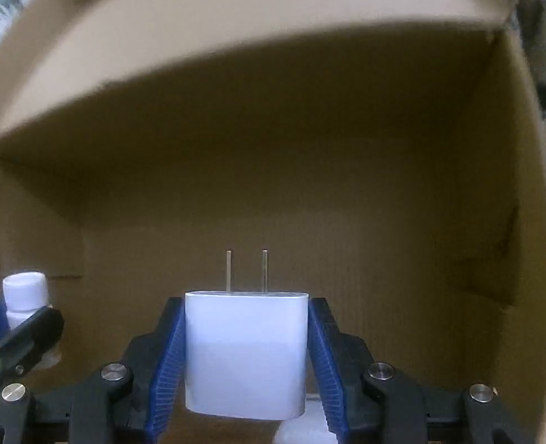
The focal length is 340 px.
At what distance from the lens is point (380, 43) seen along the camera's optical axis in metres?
0.103

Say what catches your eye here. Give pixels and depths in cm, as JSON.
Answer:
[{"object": "white wall charger", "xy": [245, 353], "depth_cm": 9.8}]

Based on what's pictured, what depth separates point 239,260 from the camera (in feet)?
0.684

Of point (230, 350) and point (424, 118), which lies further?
point (424, 118)

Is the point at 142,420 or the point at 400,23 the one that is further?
the point at 400,23

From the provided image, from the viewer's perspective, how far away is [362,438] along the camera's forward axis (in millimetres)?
63

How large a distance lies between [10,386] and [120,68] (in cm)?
12.6

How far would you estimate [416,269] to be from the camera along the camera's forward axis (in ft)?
0.593

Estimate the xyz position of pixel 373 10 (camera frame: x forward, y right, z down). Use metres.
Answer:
(0.100, 0.036, -0.074)

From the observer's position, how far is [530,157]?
8.9 centimetres

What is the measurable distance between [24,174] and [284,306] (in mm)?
204

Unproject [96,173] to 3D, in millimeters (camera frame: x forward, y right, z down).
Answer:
(230, -131, -36)

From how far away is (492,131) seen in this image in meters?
0.118

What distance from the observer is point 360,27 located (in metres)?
0.098

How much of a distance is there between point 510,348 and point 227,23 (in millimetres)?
173

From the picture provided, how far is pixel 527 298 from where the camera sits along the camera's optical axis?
9.7 centimetres

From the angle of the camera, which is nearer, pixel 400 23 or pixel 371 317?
pixel 400 23

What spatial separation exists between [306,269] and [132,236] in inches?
4.95
